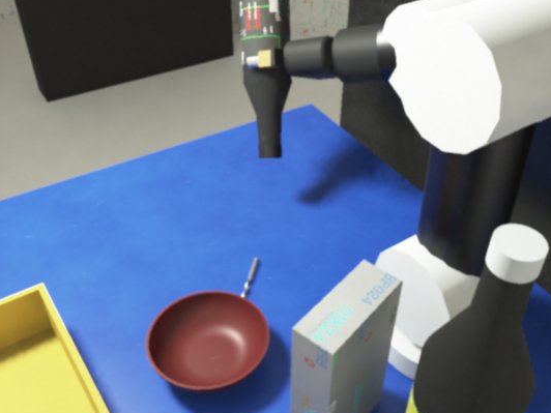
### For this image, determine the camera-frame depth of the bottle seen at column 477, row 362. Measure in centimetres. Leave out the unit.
36.9

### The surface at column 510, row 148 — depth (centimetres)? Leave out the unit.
46.3

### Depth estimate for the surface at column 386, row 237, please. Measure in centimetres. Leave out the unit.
77.7

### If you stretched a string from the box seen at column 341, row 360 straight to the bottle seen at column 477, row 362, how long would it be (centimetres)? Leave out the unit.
11.6

